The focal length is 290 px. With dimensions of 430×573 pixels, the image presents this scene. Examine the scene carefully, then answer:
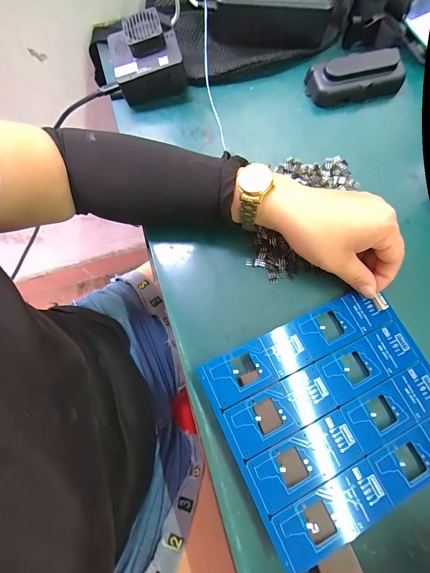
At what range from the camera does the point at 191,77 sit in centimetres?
34.0

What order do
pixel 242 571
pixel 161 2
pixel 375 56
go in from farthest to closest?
pixel 161 2 > pixel 375 56 > pixel 242 571

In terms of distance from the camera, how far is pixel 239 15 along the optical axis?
321 millimetres

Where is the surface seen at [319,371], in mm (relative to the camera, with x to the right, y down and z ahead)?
(90, 73, 247)

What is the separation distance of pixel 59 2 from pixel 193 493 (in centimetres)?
62.5

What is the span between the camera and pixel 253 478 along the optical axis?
0.718ft

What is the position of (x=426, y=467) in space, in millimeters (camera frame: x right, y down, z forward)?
(170, 146, 230)

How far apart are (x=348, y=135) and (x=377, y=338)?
23.4 centimetres

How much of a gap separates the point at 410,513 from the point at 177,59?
0.479m

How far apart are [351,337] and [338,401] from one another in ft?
0.186

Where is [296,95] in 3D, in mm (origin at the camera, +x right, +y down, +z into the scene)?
(95, -223, 335)

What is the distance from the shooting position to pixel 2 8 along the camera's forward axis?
0.356 meters

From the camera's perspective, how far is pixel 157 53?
1.018ft

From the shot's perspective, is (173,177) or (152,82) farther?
(152,82)

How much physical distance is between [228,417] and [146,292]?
28.6 cm

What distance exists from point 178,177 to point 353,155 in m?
0.216

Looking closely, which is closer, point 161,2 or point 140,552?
point 140,552

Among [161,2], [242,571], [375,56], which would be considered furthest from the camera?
[161,2]

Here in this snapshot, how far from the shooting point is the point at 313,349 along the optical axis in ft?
0.830

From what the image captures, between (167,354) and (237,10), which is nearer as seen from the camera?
(237,10)

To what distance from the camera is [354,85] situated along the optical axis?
1.037ft

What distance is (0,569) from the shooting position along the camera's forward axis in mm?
122

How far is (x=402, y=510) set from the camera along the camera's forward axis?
0.234 m
